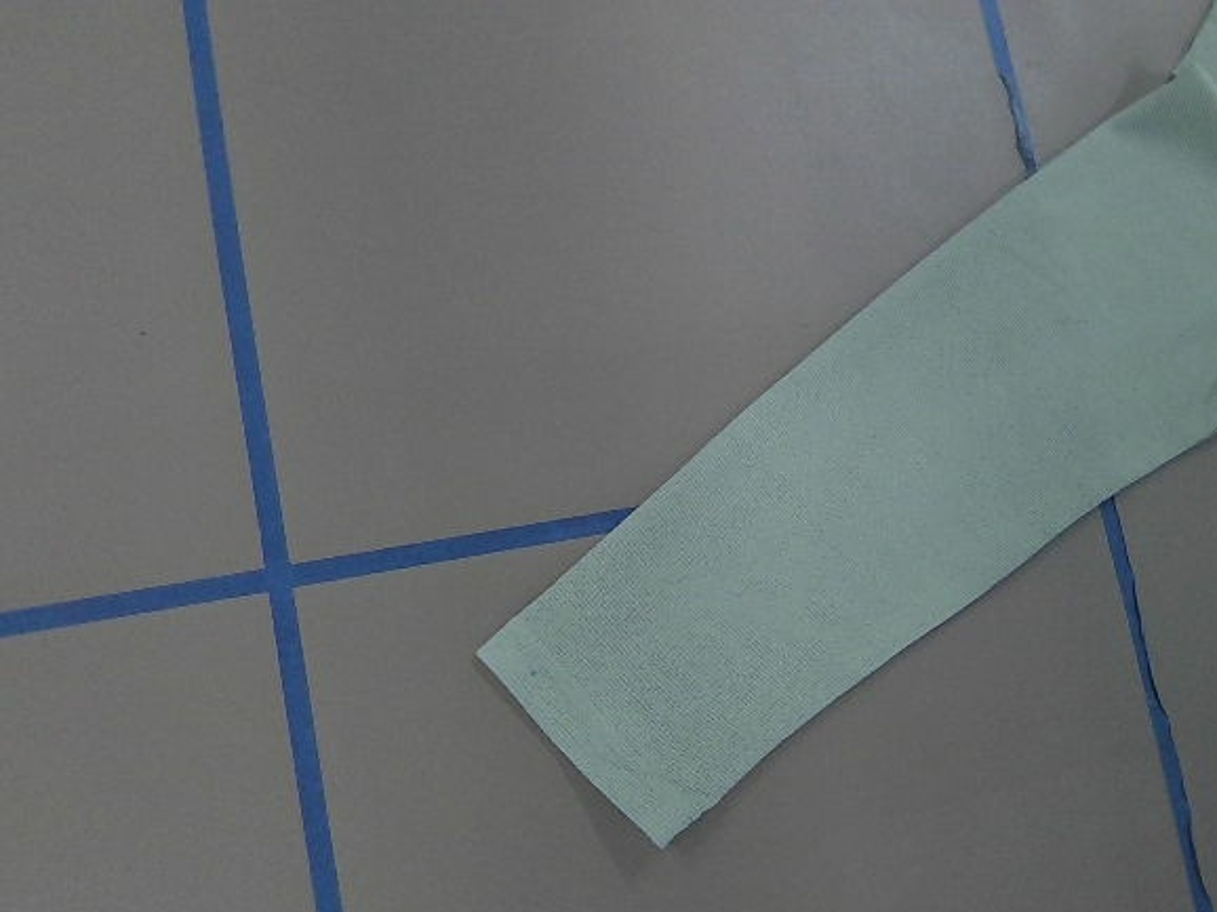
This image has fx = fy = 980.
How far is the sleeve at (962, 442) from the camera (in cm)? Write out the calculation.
Real size: about 14.6 cm
Edges: (855, 317), (1046, 539)
Size in the image = sqrt((1046 - 855)^2 + (539 - 317)^2) = 293 px
Distance = focal length * real size / size in the image = 980 * 14.6 / 293 = 48.8 cm
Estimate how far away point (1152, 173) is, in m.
0.535
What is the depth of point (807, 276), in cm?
48.4
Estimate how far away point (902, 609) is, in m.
0.468
